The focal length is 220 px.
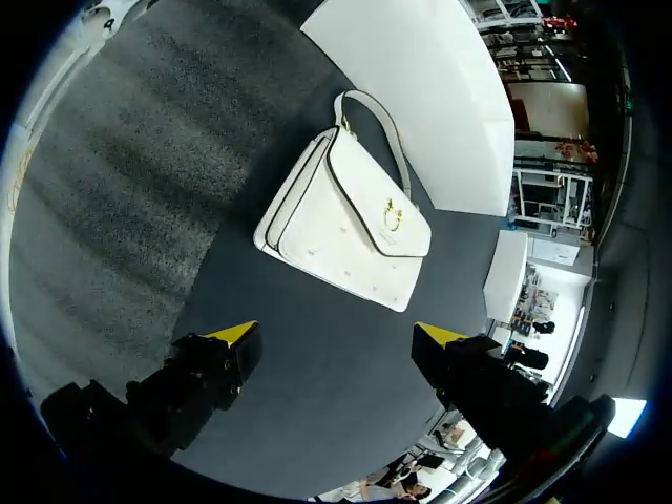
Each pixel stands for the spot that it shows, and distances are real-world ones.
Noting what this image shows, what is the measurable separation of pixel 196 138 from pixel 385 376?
0.503 meters

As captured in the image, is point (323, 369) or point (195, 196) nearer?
point (195, 196)

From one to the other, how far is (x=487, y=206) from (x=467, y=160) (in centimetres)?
9.4

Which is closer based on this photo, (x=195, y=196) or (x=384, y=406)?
(x=195, y=196)

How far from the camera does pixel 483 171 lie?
240mm

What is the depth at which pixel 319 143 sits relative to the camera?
0.194 metres

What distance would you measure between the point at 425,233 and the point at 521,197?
3662 mm

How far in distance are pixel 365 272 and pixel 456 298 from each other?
467mm

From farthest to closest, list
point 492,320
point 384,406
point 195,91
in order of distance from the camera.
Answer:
point 492,320, point 384,406, point 195,91

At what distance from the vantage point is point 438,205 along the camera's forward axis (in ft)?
1.217

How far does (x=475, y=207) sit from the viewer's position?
1.012 ft

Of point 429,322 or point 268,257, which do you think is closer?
point 268,257

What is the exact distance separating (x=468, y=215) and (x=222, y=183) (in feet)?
1.885

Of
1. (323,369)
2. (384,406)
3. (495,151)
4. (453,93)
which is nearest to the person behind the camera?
(453,93)

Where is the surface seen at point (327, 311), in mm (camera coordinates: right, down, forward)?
(-11, 79, 282)

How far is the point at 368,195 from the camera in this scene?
0.202m

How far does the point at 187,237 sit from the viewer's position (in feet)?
0.559

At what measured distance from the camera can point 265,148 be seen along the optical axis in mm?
199

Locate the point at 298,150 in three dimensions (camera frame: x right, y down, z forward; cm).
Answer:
(-4.0, -10.7, 22.0)

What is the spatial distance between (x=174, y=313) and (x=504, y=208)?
45.3cm

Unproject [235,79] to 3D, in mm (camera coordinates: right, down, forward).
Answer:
(-102, -174, 159)

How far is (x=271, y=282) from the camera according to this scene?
0.230 metres

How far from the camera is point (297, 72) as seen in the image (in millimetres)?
196
